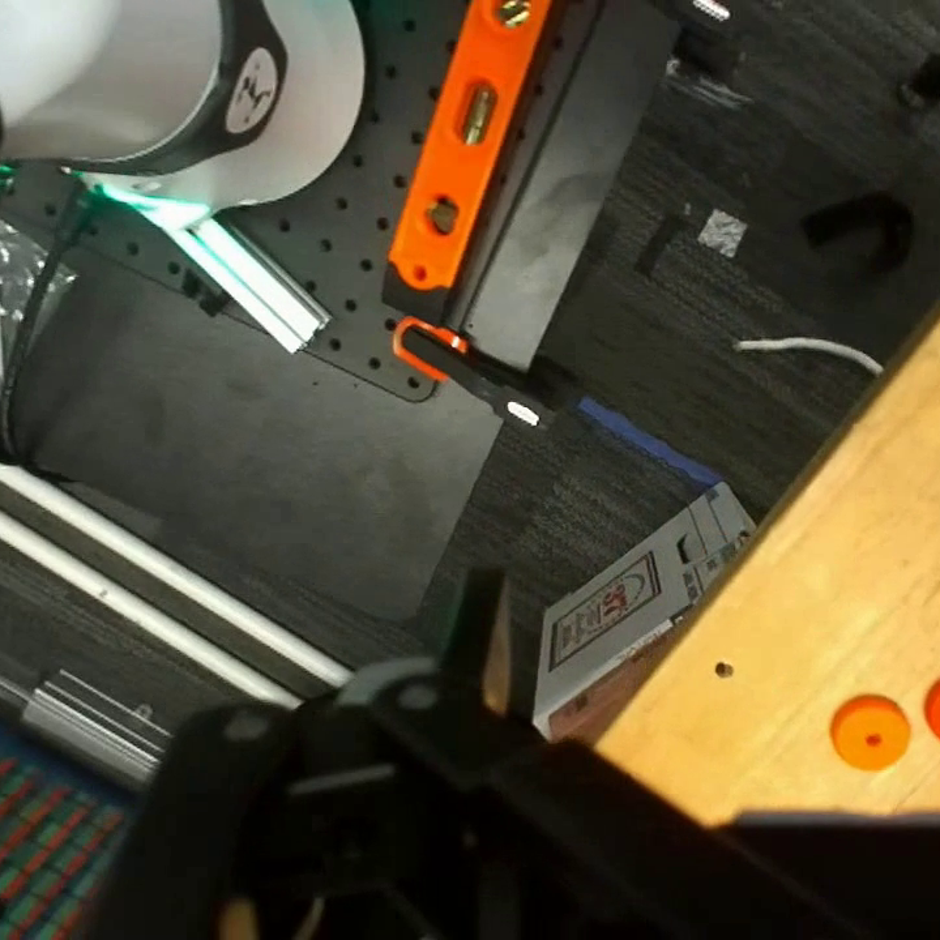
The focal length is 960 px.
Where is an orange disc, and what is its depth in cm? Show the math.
Location: (871, 722)
Edges: (830, 733), (909, 733)
Apparent size = 909 - 830 = 79 px
Real size: about 3.7 cm
Depth = focal length * real size / apparent size = 960 * 3.7 / 79 = 45.0 cm
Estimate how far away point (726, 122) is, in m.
1.230
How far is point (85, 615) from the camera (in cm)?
146.3
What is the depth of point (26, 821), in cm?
130.5
